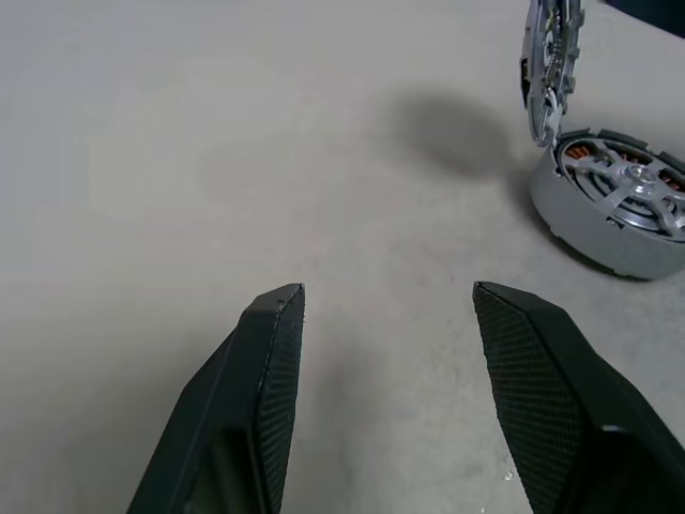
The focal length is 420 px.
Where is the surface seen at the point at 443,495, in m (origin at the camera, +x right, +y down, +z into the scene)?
(0.031, 0.072, 0.128)

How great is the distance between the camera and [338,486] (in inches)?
4.88

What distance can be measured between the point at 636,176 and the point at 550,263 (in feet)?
0.186

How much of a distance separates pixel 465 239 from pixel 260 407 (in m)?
0.158

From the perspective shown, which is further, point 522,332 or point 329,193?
point 329,193

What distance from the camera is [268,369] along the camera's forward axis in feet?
0.216

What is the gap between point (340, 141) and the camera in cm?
23.1

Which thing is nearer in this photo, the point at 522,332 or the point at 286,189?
the point at 522,332

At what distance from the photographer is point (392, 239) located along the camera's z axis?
0.192m

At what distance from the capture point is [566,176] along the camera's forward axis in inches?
7.70

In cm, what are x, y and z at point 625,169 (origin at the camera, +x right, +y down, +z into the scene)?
(13.6, -4.3, 20.0)

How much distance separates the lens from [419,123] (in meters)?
0.256

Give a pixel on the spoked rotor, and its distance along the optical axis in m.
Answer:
(632, 184), 0.194 m

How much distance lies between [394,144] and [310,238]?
0.089 metres

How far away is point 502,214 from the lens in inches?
8.53

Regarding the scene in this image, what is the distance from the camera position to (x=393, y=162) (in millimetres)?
228

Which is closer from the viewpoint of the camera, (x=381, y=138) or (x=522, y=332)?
(x=522, y=332)

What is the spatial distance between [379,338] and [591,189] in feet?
0.406
